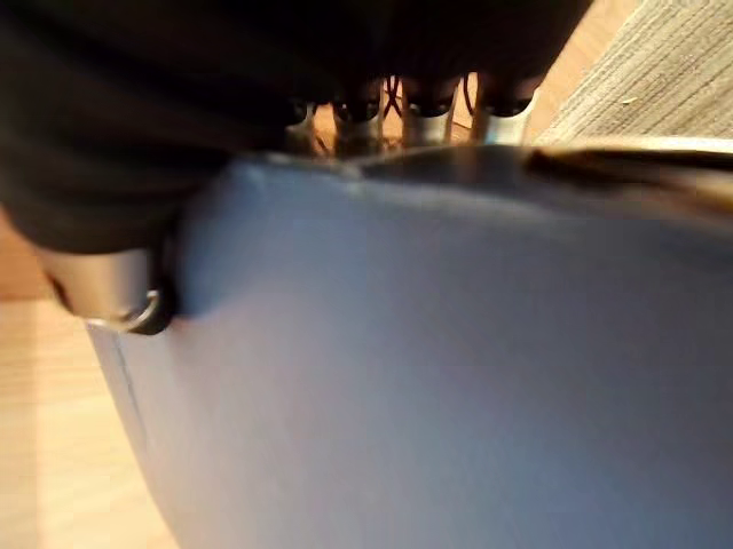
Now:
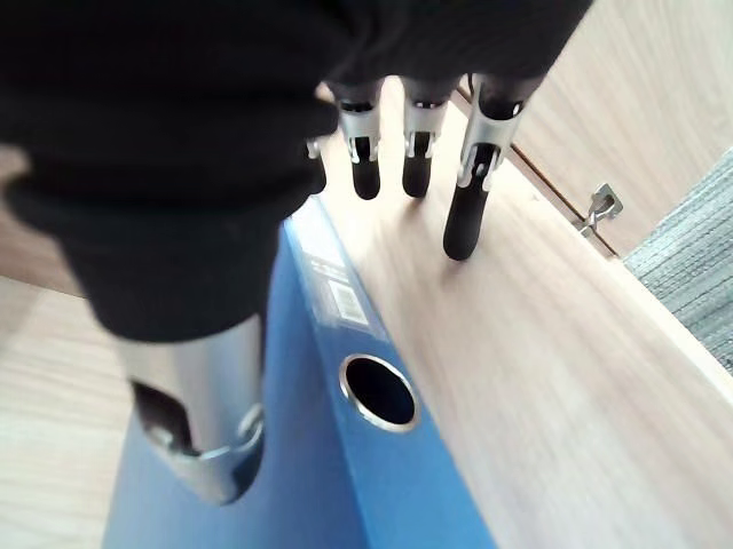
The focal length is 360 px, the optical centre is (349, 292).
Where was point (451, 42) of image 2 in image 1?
on the gripper
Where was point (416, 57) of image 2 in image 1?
on the gripper
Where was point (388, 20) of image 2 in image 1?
on the gripper
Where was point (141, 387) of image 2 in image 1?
on the gripper
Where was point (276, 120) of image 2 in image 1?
on the gripper
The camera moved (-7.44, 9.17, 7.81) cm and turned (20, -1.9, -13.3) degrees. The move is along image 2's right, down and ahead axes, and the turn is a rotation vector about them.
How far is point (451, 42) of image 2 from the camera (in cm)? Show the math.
Match in image 1: it moves with the camera, so can't triangulate
Depth ~ 6.9 cm
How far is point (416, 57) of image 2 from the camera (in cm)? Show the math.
Match in image 1: it moves with the camera, so can't triangulate
Depth ~ 7.2 cm
